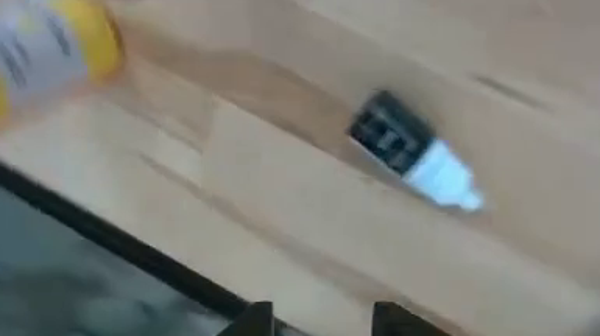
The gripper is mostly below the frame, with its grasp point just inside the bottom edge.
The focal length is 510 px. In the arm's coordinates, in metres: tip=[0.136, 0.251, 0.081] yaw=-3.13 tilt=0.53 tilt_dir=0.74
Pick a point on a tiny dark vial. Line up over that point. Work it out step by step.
Tiny dark vial: pixel (409, 150)
Spot straight below the gripper: (408, 166)
Error right in the picture: about -0.002 m
Error up in the picture: about 0.005 m
Picture right, in the arm's axes = (cos(yaw), sin(yaw)) = (cos(-3.13), sin(-3.13)) = (-1.000, -0.012)
Picture up, in the arm's axes = (-sin(yaw), cos(yaw)) = (0.012, -1.000)
Move = error right * picture right + error up * picture up = -0.002 * (-1.000, -0.012) + 0.005 * (0.012, -1.000) = (0.002, -0.005) m
Goal = tip + move = (0.136, 0.251) + (0.002, -0.005) = (0.138, 0.246) m
Length of the move = sqrt(0.002^2 + (-0.005)^2) = 0.005 m
Already lined up (within 0.02 m)? 0.005 < 0.02, so yes
